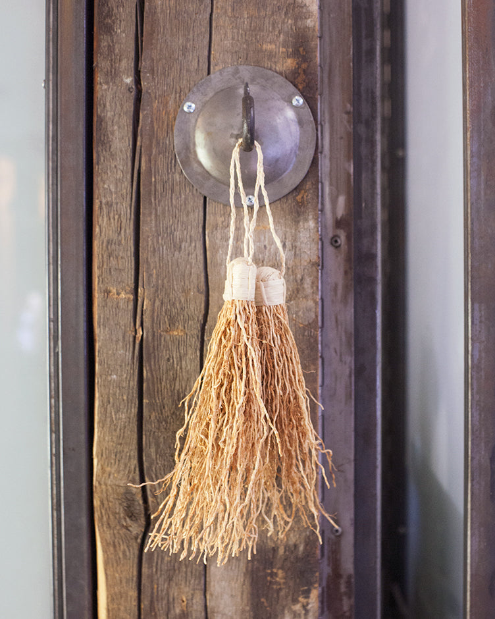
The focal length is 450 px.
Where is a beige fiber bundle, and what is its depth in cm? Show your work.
Position in the image: (245, 417)
Opposite edges: (222, 562), (258, 144)
Apparent size = √((258 − 222)² + (562 − 144)²) = 420 px
Physical size ≈ 34.4 cm
Distance = focal length × physical size / apparent size = 450 × 34.4 / 420 = 36.9 cm
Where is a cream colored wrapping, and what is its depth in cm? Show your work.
Position in the image: (240, 280)
Opposite edges: (237, 300), (243, 258)
Apparent size = √((243 − 237)² + (300 − 258)²) = 42 px
Physical size ≈ 3.4 cm
Distance = focal length × physical size / apparent size = 450 × 3.4 / 42 = 36.4 cm
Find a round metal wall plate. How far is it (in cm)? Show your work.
Position in the image: (225, 128)
Opposite edges: (175, 131), (314, 134)
Apparent size = √((314 − 175)² + (134 − 131)²) = 139 px
Physical size ≈ 13.1 cm
Distance = focal length × physical size / apparent size = 450 × 13.1 / 139 = 42.4 cm
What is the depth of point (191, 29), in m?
0.429
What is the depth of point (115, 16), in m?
0.437
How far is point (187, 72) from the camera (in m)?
0.429
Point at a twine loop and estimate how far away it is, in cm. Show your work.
Position in the image: (245, 207)
Opposite edges: (239, 139), (282, 275)
Apparent size = √((282 − 239)² + (275 − 139)²) = 143 px
Physical size ≈ 11.9 cm
Distance = focal length × physical size / apparent size = 450 × 11.9 / 143 = 37.4 cm
